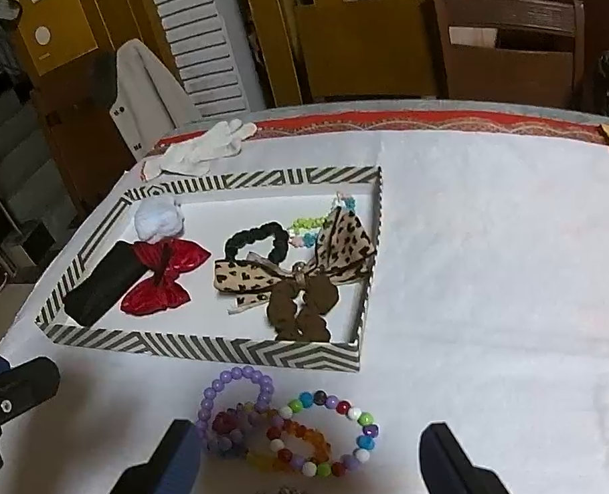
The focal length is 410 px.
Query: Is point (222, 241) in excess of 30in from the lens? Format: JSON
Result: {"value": false}
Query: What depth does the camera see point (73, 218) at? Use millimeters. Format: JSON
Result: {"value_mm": 2292}
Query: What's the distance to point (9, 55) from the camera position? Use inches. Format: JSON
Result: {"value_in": 104}
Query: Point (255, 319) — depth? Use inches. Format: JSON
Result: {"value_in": 14}
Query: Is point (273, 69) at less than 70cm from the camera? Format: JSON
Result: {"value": false}
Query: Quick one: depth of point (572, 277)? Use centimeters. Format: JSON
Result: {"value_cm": 32}
